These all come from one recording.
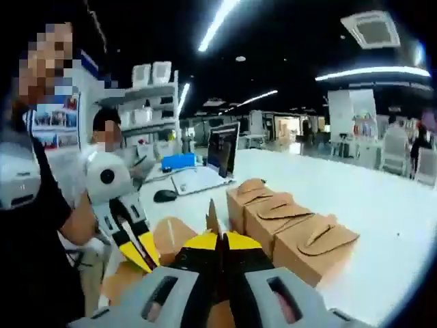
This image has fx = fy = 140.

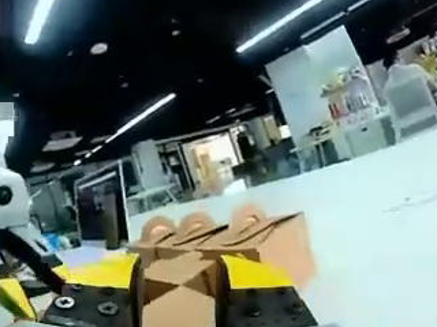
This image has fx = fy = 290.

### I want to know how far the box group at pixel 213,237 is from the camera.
Along the camera's viewing axis, the box group at pixel 213,237 is 358 mm out.

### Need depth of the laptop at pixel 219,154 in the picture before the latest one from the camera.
The photo places the laptop at pixel 219,154 in the picture before the latest one at a depth of 755 mm.

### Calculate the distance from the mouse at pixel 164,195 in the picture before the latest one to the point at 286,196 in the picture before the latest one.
The mouse at pixel 164,195 in the picture before the latest one and the point at 286,196 in the picture before the latest one are 430 mm apart.

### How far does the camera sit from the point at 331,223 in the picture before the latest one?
Relative to the camera, the point at 331,223 in the picture before the latest one sits at a depth of 142 mm.

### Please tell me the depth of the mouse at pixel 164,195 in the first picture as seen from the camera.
From the lens, the mouse at pixel 164,195 in the first picture is about 504 mm away.

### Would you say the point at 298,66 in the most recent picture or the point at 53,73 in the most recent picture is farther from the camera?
In terms of distance to the camera, between the point at 298,66 in the most recent picture and the point at 53,73 in the most recent picture the larger belongs to the point at 298,66 in the most recent picture.

